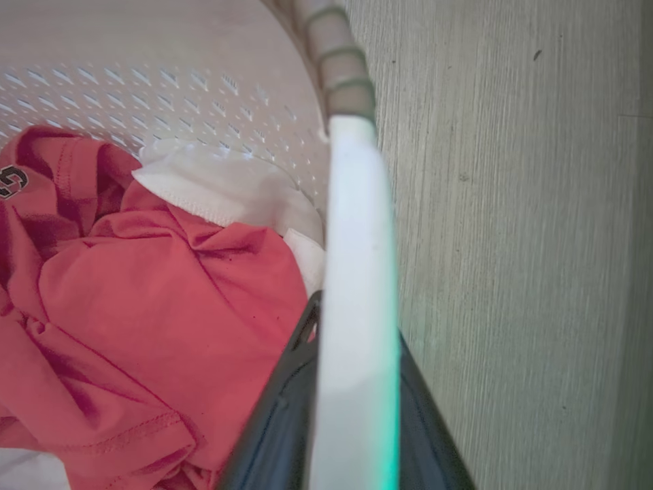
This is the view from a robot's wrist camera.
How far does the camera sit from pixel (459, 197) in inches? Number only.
7.8
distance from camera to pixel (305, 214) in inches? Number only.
7.0
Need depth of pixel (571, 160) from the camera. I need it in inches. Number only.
7.4
